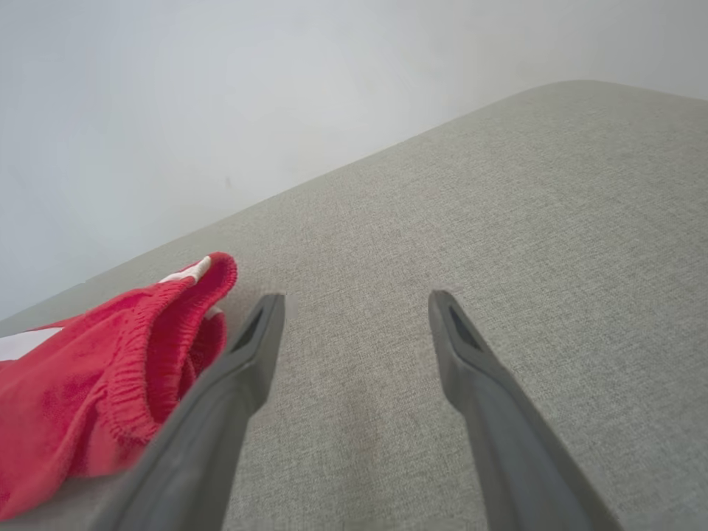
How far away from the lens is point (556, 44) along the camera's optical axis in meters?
0.566

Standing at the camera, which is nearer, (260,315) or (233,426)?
(233,426)

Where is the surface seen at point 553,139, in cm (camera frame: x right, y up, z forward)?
(16.4, 10.3, 29.6)

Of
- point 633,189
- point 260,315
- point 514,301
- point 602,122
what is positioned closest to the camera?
point 260,315

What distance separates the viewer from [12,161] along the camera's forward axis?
56.1 centimetres

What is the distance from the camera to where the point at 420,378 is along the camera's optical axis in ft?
0.537

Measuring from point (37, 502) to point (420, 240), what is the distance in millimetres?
259

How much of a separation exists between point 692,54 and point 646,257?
0.696 meters

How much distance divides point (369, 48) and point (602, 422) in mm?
566

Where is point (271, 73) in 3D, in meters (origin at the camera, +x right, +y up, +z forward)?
(-0.117, 0.277, 0.549)

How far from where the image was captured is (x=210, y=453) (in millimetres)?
65

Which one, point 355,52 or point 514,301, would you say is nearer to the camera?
point 514,301

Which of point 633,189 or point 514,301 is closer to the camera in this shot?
point 514,301

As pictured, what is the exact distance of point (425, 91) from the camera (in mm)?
582

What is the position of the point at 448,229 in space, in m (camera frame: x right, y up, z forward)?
(0.063, 0.024, 0.240)

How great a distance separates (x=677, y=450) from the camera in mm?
111

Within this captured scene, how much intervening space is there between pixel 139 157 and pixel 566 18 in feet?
2.245

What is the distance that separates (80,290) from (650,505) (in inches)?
19.95

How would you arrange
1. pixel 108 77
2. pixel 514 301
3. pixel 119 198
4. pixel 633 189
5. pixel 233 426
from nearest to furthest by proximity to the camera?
pixel 233 426 → pixel 514 301 → pixel 633 189 → pixel 108 77 → pixel 119 198

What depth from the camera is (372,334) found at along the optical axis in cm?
19.3

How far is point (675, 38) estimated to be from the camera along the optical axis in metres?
0.574

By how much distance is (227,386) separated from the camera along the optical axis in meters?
0.079

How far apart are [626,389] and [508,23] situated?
0.595m
